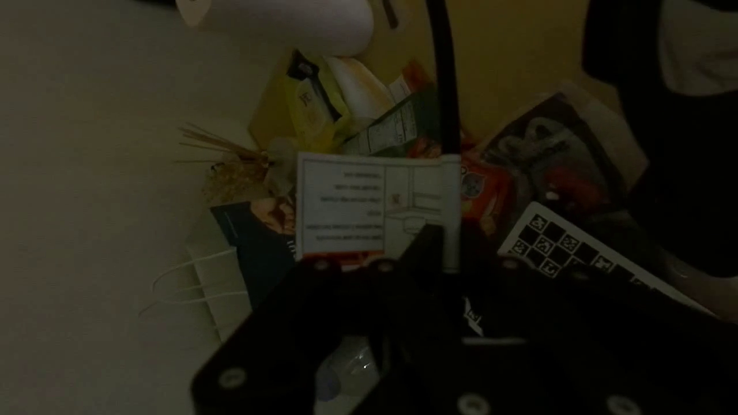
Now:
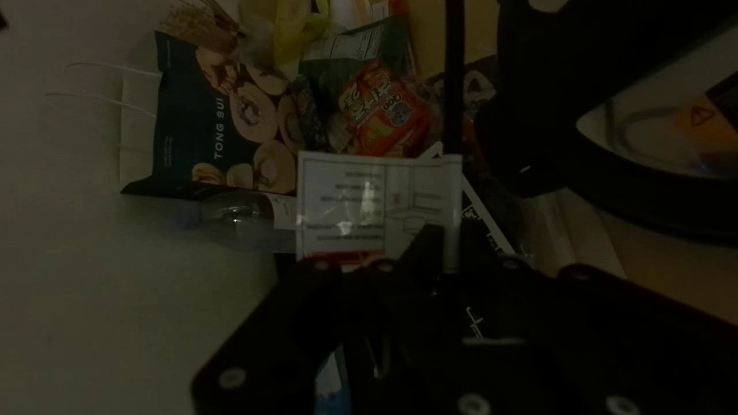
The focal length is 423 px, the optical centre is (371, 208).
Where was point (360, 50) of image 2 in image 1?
[397, 134]
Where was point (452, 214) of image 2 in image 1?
moved
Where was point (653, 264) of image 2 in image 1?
out of view
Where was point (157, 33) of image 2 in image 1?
[212, 210]
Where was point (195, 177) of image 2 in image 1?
hidden
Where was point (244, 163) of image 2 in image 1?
hidden
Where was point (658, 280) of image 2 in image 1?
out of view
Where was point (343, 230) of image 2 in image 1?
moved
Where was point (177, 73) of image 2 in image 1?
[246, 239]
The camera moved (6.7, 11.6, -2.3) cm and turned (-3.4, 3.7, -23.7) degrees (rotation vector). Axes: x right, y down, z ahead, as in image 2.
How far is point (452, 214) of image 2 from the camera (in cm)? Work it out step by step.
In image 1: it moved, so can't triangulate
Estimated depth ≈ 15.7 cm
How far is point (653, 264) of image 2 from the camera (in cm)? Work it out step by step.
In image 1: out of view, so can't triangulate
Estimated depth ≈ 42.6 cm
